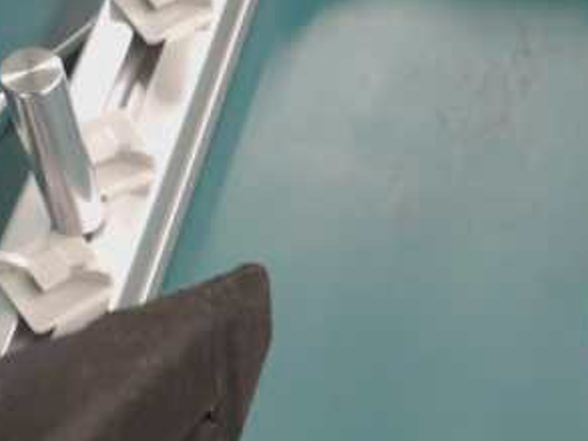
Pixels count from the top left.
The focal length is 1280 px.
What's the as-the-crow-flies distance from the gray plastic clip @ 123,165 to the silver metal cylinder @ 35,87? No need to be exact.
2 inches
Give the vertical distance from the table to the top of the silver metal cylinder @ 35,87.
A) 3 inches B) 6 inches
A
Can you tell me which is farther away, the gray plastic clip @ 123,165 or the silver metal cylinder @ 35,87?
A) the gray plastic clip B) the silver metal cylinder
A
